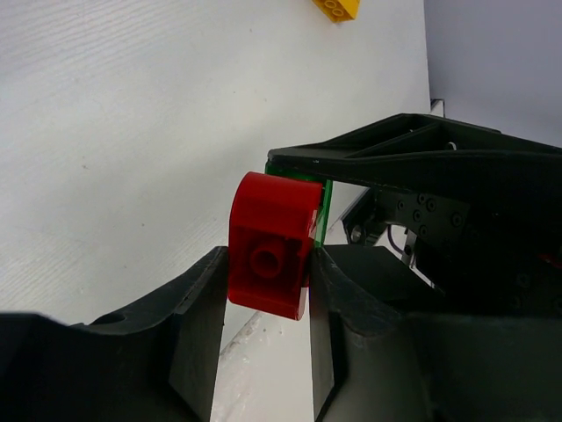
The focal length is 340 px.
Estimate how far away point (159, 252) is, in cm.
31.7
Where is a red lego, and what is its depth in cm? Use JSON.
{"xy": [268, 242], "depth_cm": 13.5}
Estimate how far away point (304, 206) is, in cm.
12.9
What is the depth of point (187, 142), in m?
0.314
